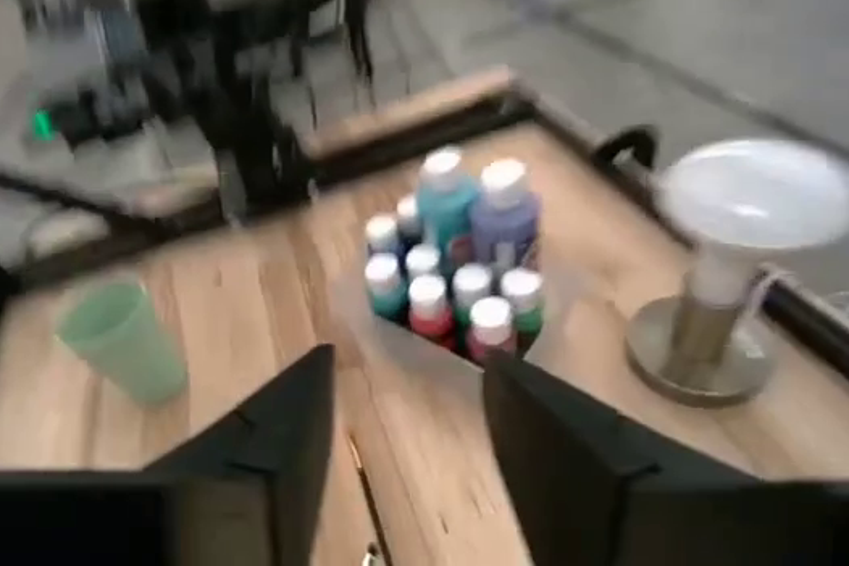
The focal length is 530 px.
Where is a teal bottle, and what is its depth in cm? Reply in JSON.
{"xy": [449, 192], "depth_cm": 39.6}
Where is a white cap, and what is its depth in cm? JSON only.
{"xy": [493, 310], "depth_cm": 36.1}
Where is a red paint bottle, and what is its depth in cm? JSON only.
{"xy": [431, 321], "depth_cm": 39.6}
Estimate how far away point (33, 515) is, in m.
0.035
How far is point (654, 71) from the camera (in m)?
2.393
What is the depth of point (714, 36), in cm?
252.0
